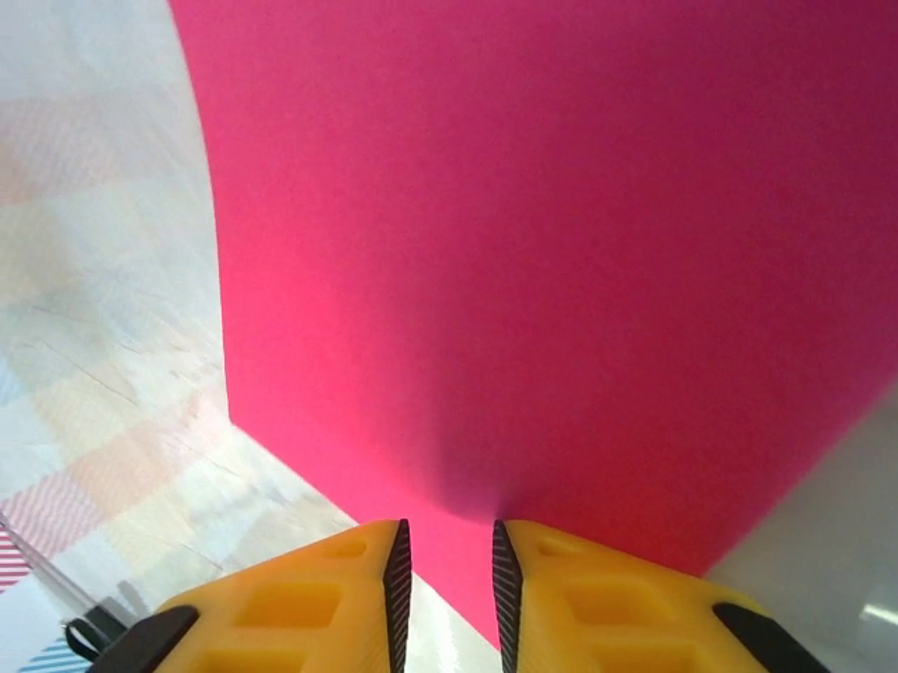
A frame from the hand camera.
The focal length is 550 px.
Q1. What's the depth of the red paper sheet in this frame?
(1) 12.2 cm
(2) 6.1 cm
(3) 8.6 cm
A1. 2

